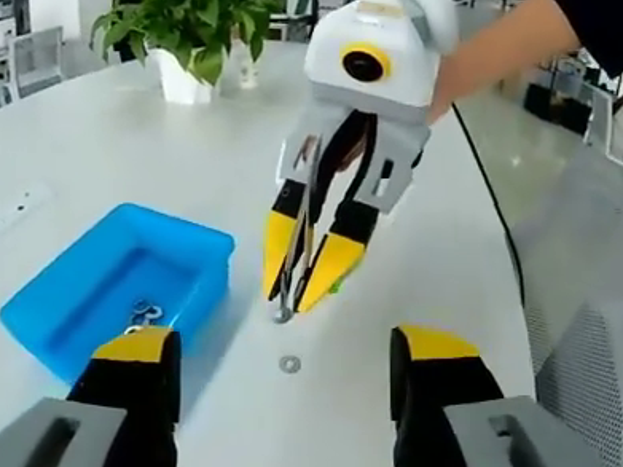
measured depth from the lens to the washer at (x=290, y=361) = 9.5 inches
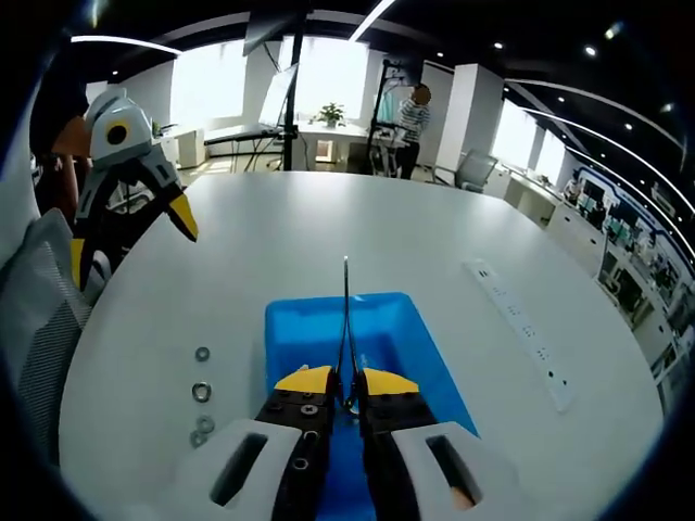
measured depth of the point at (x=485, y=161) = 74.1 inches
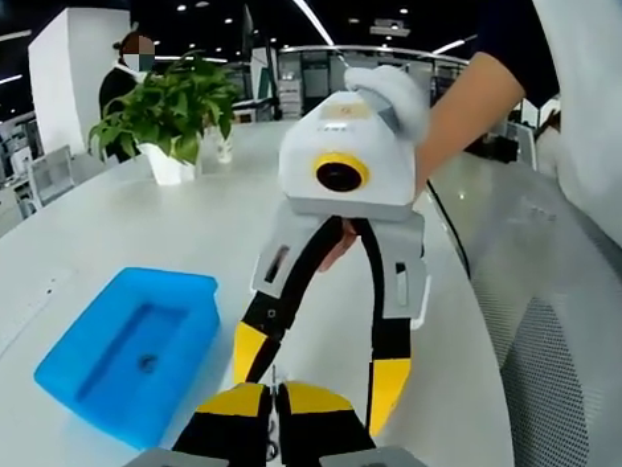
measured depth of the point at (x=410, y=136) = 5.4 inches
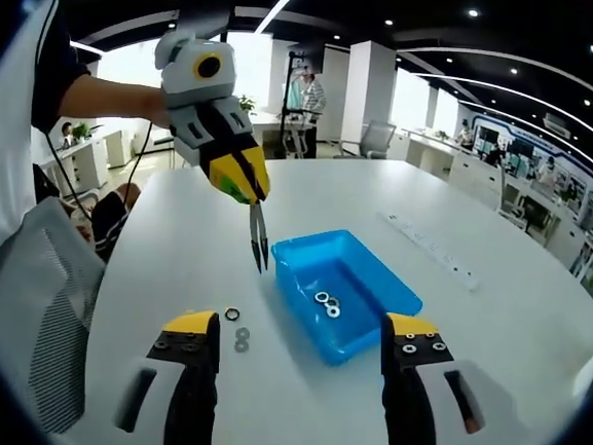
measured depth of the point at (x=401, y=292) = 8.9 inches
